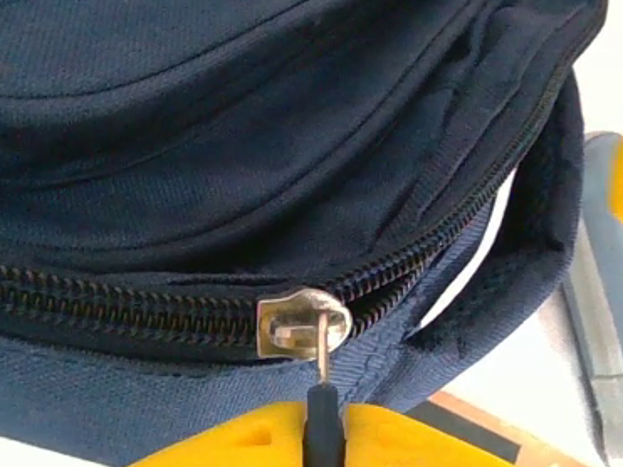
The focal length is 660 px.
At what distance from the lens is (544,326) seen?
340mm

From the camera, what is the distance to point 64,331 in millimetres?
108

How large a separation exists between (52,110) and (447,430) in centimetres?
19.1

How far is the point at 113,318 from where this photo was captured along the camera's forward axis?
0.352 feet

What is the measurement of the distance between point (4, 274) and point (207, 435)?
46 mm

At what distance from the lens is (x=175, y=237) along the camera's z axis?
14.0cm

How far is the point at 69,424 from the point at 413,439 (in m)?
0.083

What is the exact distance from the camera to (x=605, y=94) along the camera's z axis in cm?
42.9

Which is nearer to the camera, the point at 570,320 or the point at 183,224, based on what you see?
the point at 183,224

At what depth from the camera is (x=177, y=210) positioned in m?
0.143

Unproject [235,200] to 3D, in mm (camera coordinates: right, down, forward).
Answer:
(-17, -7, 149)

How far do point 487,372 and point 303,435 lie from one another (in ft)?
0.809

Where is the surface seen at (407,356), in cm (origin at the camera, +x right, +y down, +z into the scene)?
(2.2, 2.8, 14.8)

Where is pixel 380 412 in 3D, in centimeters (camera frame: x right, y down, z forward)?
(0.9, 2.4, 8.8)

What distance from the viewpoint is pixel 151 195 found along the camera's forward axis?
143 mm

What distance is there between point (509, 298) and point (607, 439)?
230 millimetres

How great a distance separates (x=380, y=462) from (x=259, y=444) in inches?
0.60

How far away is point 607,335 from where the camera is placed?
0.330 m

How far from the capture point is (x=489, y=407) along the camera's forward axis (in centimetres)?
30.4
